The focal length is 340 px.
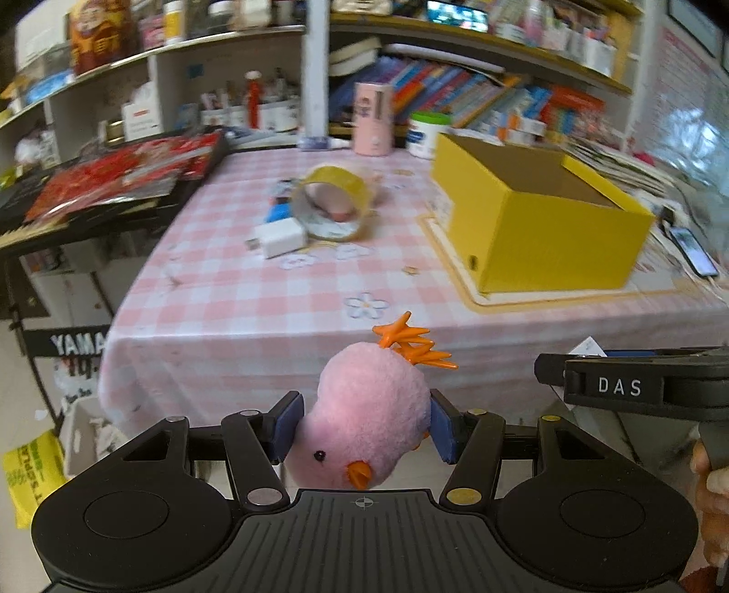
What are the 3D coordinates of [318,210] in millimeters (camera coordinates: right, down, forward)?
(-62, -136, 429)

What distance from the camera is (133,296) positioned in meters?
0.317

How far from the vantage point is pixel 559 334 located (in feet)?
1.108

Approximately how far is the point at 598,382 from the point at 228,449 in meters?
0.133

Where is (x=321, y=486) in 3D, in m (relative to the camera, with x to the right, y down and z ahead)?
(-0.016, 0.062, 0.112)

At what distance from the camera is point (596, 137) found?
76.5 cm

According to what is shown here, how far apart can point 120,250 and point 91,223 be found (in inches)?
21.67

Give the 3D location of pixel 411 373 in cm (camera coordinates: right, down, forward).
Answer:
(1.8, 2.3, 13.1)

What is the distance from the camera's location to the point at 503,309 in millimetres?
331

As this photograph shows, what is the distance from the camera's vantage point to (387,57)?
65.9 cm

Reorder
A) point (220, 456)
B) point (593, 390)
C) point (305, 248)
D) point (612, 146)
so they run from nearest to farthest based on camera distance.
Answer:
point (220, 456) < point (593, 390) < point (305, 248) < point (612, 146)

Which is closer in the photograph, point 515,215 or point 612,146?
point 515,215

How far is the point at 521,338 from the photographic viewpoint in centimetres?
33.3

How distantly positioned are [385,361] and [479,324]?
212 millimetres

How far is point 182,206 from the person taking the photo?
48.7 centimetres

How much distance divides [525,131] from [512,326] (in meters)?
0.730

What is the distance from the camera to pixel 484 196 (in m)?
0.318

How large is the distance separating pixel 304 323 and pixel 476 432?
0.232 m

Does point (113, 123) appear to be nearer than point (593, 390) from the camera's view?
No

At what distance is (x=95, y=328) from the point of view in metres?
0.767

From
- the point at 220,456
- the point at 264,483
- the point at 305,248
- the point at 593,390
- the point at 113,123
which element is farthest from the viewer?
the point at 113,123

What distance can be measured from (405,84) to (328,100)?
0.197 meters

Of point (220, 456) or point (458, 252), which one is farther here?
point (458, 252)
